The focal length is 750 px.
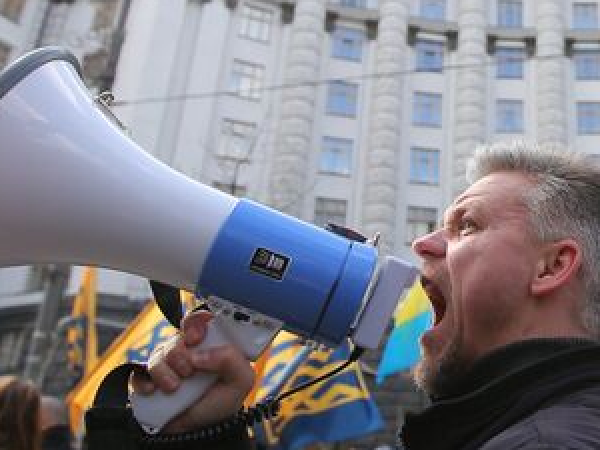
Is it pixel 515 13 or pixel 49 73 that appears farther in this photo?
pixel 515 13

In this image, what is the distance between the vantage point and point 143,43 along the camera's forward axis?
1138 inches

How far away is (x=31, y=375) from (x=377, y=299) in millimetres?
11480

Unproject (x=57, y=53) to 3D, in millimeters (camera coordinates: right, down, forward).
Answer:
(-573, -422, 1985)

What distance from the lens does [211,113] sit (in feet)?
94.2

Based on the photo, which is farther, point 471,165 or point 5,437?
point 5,437

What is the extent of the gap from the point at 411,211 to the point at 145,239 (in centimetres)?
2700

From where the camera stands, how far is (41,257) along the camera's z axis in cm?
199

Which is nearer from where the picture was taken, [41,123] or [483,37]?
[41,123]

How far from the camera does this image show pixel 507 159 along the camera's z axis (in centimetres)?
175

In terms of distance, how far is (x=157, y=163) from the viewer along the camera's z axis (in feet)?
6.21

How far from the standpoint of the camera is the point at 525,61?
29.9 meters

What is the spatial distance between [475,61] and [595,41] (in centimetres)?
525

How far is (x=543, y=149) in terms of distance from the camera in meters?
1.71

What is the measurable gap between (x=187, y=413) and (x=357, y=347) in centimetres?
39

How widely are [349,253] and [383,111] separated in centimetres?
2807

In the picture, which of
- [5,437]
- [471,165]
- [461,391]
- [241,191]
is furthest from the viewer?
[241,191]

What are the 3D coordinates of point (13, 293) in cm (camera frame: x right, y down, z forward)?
(-903, 219, 2678)

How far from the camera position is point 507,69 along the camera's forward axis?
30.2 meters

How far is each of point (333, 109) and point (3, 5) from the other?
488 inches

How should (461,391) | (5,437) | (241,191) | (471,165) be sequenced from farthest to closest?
1. (241,191)
2. (5,437)
3. (471,165)
4. (461,391)

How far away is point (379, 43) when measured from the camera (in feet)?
101

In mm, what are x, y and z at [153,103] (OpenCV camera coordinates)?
(-4951, -4318, 28027)
